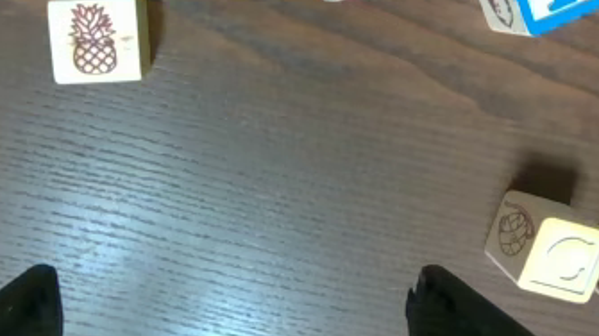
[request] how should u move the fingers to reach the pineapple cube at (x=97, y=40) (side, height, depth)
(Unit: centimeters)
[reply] left 4.5 / up 0.2 / forward 11.6
